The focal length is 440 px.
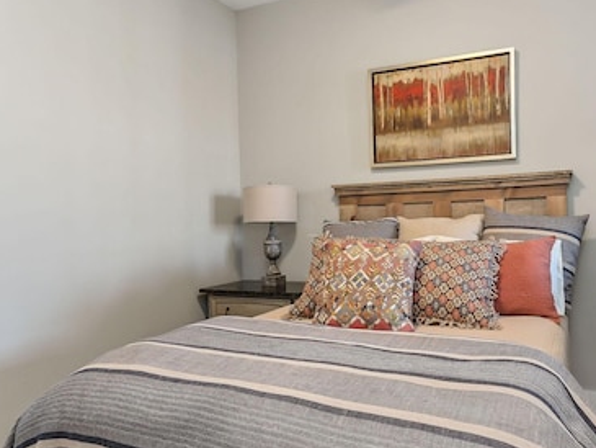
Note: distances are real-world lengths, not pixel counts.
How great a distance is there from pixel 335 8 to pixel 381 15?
0.37m

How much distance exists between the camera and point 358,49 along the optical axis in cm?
307

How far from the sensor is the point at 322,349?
54.7 inches

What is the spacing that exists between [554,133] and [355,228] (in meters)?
1.31

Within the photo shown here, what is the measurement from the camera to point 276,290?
2986 mm

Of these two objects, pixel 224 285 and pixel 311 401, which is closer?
pixel 311 401

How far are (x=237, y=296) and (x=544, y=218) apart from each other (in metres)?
1.95

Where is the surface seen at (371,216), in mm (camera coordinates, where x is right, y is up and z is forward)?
(522, 50, 2987)

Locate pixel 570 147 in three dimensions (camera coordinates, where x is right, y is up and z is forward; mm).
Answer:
(1597, 446, 2337)

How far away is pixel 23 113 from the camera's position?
2.40 m

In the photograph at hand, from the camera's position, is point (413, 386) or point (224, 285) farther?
point (224, 285)

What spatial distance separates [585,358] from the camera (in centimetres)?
232

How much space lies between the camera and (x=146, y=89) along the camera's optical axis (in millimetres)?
2976

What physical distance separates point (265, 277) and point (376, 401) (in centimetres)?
235

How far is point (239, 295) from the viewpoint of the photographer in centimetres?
300

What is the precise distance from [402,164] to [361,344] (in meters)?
1.75

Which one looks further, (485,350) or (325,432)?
(485,350)

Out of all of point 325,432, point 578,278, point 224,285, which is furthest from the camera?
point 224,285

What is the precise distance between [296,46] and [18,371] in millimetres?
2574

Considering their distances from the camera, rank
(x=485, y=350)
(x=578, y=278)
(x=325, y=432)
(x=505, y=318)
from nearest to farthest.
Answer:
(x=325, y=432)
(x=485, y=350)
(x=505, y=318)
(x=578, y=278)

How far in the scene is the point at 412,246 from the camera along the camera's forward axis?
2.05m

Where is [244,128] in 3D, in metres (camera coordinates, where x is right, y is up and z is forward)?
(-0.38, 0.75, 3.63)

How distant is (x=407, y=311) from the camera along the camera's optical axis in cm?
177
